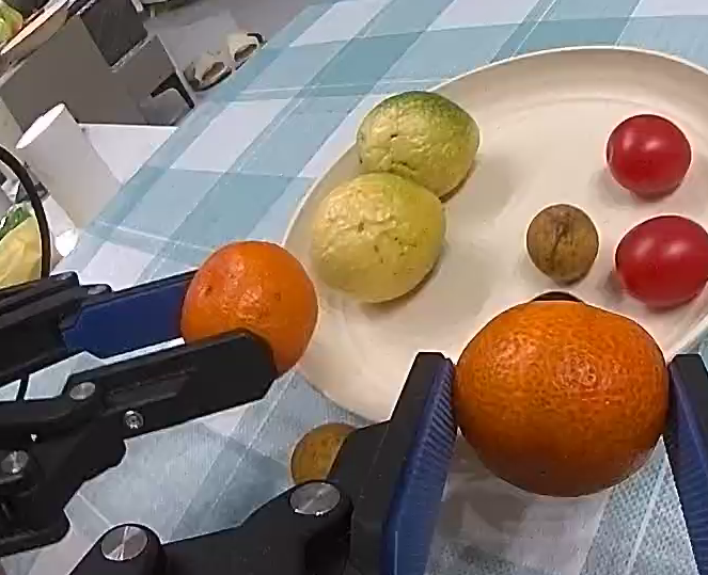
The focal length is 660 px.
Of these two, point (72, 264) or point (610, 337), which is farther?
point (72, 264)

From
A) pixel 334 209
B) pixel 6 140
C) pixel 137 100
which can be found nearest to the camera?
pixel 334 209

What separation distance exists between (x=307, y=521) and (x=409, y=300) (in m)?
0.192

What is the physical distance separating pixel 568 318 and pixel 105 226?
442 millimetres

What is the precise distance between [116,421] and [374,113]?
0.185 metres

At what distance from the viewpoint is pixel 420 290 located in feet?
0.875

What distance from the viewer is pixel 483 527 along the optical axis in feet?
0.631

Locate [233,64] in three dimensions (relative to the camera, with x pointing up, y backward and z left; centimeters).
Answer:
(69.5, -202.5, 42.1)

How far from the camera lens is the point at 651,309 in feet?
0.673

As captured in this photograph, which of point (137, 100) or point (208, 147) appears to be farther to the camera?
point (137, 100)

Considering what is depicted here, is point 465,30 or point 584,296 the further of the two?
point 465,30

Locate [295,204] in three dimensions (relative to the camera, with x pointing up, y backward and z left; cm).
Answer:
(4.5, -36.7, 3.4)

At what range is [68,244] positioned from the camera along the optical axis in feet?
2.400

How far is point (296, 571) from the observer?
2.75 inches

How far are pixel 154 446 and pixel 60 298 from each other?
115 millimetres

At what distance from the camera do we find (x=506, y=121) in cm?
31.6

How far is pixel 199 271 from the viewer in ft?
0.623

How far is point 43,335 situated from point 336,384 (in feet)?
0.342

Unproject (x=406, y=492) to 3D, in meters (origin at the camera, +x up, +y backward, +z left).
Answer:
(-0.027, -0.084, -0.006)

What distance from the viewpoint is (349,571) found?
2.92 inches

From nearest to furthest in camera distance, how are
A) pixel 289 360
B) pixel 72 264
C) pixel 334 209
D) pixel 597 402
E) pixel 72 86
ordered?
pixel 597 402
pixel 289 360
pixel 334 209
pixel 72 264
pixel 72 86

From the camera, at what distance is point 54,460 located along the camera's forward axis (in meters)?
0.144

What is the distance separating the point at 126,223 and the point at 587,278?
0.350m
